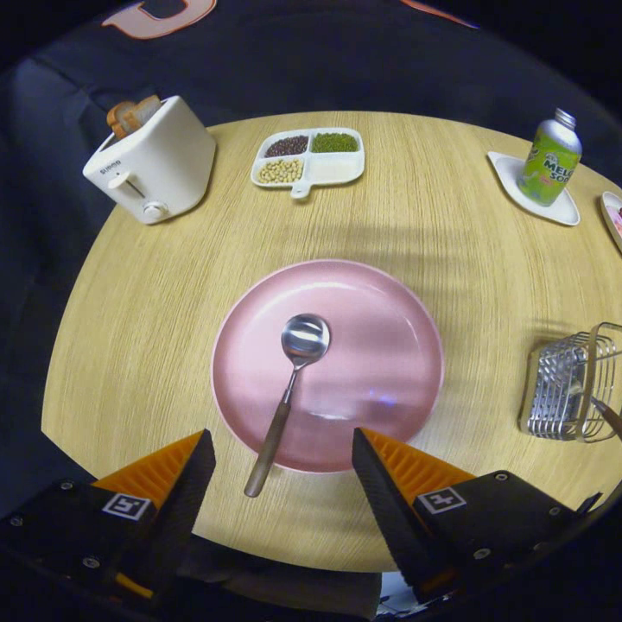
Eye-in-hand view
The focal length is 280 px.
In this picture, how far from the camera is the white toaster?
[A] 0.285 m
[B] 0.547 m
[A]
